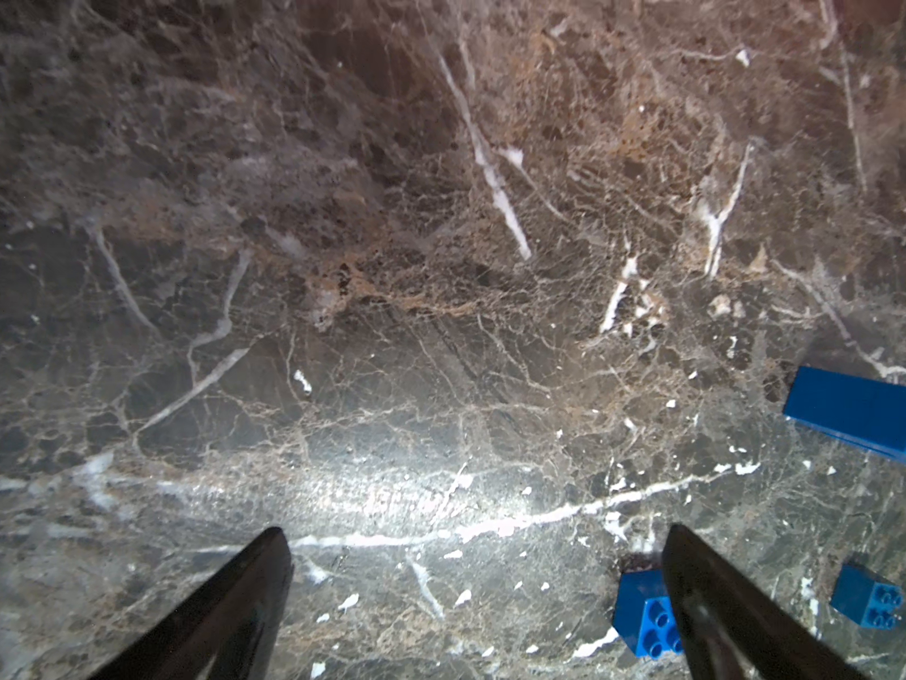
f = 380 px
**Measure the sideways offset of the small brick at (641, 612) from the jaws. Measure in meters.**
Right: 0.089 meters

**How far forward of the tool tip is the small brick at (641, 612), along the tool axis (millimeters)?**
55 millimeters

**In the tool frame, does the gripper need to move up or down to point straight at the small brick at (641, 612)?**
Down

